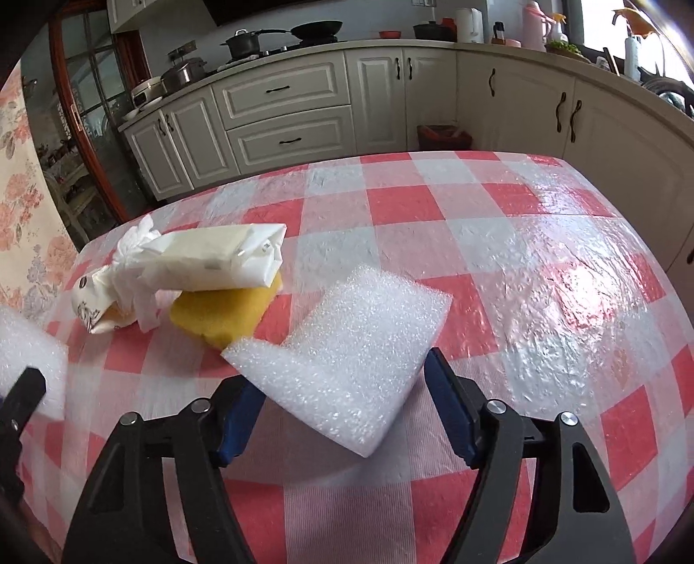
Prompt: For pixel (178, 124) and pixel (531, 257), whose distance to the camera is larger?
Response: pixel (178, 124)

Prompt: how about pixel (483, 428), is it farther than 4 centimeters from the camera
Answer yes or no.
Response: Yes.

Prompt: Pixel (531, 257) and pixel (239, 425): distance (cm)? Number only.
Response: 20.2

Prompt: whats closer to the camera pixel (411, 241) or pixel (457, 342)
Response: pixel (457, 342)

Prompt: What's the camera's distance to pixel (335, 134) (cm)? Number only.
Response: 131.5

